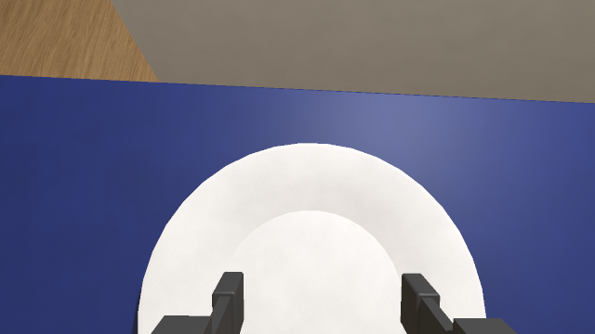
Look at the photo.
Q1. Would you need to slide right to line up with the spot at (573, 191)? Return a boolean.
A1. True

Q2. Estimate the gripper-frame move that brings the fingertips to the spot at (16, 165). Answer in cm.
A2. 22.9 centimetres to the left, 4.4 centimetres up, 14.0 centimetres forward

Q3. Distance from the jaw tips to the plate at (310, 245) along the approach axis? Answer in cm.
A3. 11.0 centimetres

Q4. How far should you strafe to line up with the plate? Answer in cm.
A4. 0.2 centimetres to the left

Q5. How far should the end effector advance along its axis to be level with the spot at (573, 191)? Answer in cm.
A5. 13.3 centimetres

